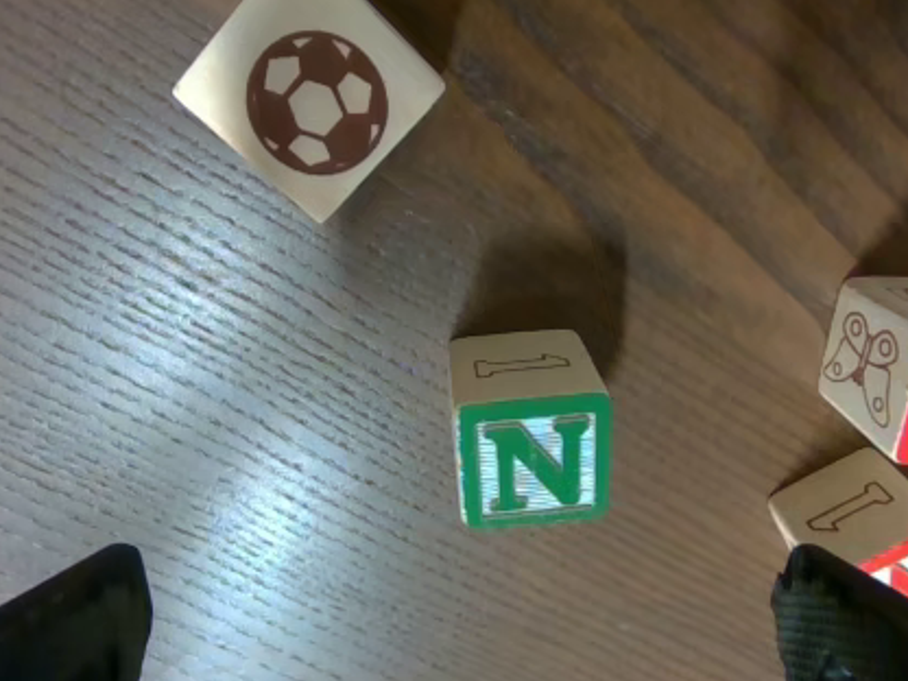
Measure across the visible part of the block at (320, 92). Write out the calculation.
Actual span ≈ 3.0 cm
Endpoints: (234, 14), (388, 153)
Span in pixels = sqrt((388 - 234)^2 + (153 - 14)^2) = 207 px
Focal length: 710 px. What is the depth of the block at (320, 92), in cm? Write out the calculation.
Distance from the camera = focal length * actual span / span in pixels = 710 * 3.0 / 207 = 10.3 cm
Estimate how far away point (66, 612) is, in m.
0.080
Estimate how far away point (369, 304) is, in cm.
15.5
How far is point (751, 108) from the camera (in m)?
0.143
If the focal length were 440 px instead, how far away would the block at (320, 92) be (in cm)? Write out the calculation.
Distance from the camera = focal length * actual span / span in pixels = 440 * 3.0 / 207 = 6.4 cm
